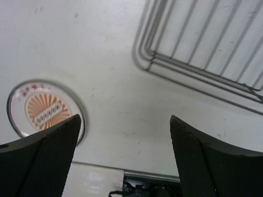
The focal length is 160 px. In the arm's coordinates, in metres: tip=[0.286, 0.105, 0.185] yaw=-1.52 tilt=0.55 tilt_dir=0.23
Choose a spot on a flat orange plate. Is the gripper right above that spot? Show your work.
Flat orange plate: at (40, 108)
Going straight down, the gripper lands at: (138, 79)
Offset right in the picture ≈ -0.218 m
Offset up in the picture ≈ -0.072 m
Picture right, in the arm's axes = (cos(yaw), sin(yaw)) = (cos(-1.52), sin(-1.52)) = (0.051, -0.999)
Picture up, in the arm's axes = (-sin(yaw), cos(yaw)) = (0.999, 0.051)
Move = offset right · picture right + offset up · picture up = -0.218 · (0.051, -0.999) + (-0.072) · (0.999, 0.051) = (-0.083, 0.214) m
New position = tip + move = (0.286, 0.105) + (-0.083, 0.214) = (0.203, 0.319) m
Distance to move = √((-0.083)² + 0.214²) = 0.230 m
Lined up (within 0.02 m)? 0.230 ≥ 0.02, so no
